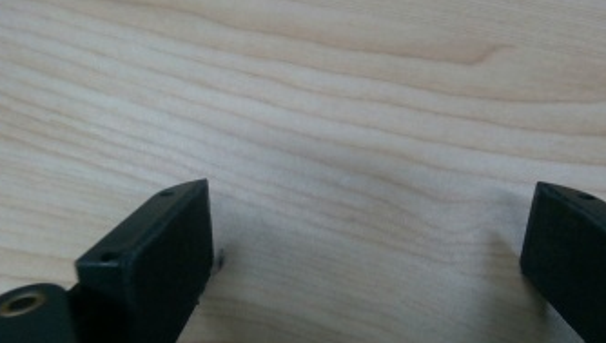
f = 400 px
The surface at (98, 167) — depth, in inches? 4.7 in
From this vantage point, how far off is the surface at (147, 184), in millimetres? 116 mm
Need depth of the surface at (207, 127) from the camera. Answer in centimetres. 12.4 cm
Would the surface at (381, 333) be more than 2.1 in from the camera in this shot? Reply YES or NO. YES
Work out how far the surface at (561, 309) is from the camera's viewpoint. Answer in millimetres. 76 mm
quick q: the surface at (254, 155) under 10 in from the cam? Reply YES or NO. YES
